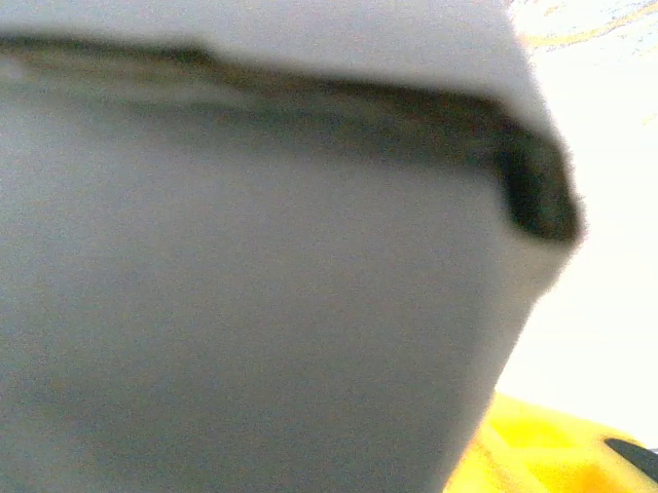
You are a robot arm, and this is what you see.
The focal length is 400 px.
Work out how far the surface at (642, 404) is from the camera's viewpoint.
236 millimeters
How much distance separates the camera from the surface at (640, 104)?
125 millimeters
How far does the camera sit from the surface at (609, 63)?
120 millimeters
